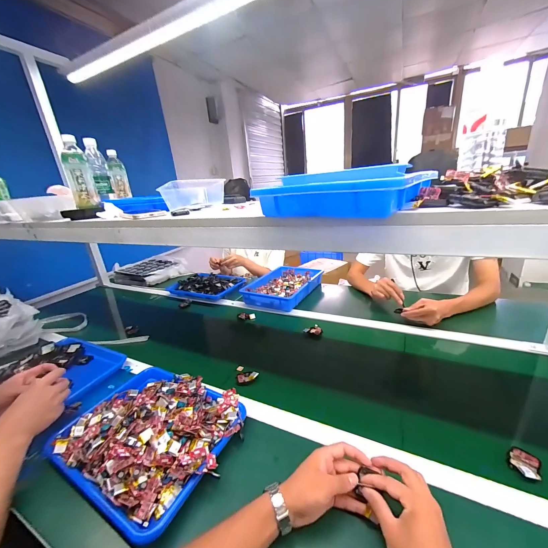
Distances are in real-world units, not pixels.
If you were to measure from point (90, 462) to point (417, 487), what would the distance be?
1.706 ft

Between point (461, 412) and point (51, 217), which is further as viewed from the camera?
point (461, 412)

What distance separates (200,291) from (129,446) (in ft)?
2.397

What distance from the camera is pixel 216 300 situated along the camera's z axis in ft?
3.558

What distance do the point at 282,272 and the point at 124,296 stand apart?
923 millimetres

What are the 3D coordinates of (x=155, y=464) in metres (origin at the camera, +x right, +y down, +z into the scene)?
(-0.195, 0.314, 0.419)

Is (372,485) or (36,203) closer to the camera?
(372,485)

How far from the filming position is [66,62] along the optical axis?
3.618 feet

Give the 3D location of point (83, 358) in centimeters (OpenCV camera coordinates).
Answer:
(-56.9, 25.1, 76.1)

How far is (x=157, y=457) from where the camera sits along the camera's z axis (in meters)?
0.422

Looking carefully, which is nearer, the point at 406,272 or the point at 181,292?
the point at 406,272

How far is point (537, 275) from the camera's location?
6.650ft

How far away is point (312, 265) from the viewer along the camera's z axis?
103.50 inches

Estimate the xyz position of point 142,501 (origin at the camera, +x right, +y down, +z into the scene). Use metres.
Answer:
(-0.200, 0.346, 0.385)

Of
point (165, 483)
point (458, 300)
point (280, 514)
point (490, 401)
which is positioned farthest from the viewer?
point (490, 401)

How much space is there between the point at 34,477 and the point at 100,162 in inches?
30.82

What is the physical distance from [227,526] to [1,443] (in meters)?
0.407

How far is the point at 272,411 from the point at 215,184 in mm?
601

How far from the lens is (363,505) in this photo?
357 millimetres

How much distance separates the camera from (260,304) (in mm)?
1004

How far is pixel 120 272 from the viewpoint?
1.394m

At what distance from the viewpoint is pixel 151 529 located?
0.353 meters

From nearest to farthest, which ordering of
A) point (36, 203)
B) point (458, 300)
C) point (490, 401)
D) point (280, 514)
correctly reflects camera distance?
point (280, 514) → point (36, 203) → point (458, 300) → point (490, 401)
